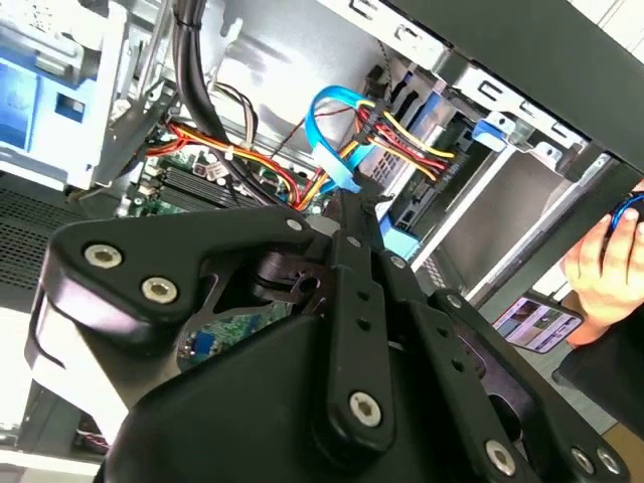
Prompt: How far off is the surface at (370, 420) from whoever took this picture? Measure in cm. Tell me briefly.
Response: From the lens, the surface at (370, 420) is about 6.3 cm away.

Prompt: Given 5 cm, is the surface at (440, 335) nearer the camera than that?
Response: no

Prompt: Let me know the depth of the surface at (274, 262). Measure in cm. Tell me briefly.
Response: Seen from the camera, the surface at (274, 262) lies at a depth of 11.2 cm.

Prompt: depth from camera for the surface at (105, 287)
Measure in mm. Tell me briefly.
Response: The surface at (105, 287) sits 65 mm from the camera.

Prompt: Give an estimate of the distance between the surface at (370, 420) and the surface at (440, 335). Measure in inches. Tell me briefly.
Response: Measured in 3D, the distance from the surface at (370, 420) to the surface at (440, 335) is 1.4 in.

